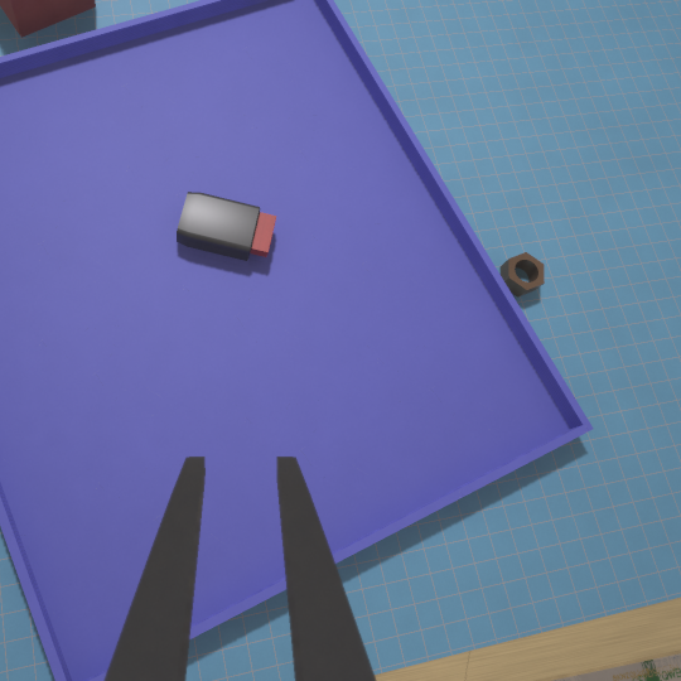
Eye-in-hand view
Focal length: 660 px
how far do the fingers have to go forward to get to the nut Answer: 216 millimetres
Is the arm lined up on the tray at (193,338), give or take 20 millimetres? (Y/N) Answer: N
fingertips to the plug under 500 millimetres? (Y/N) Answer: Y
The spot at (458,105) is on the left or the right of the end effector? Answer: right
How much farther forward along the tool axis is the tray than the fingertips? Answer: 178 millimetres
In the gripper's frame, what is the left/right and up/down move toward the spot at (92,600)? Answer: left by 64 millimetres / down by 121 millimetres
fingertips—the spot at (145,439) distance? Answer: 168 millimetres
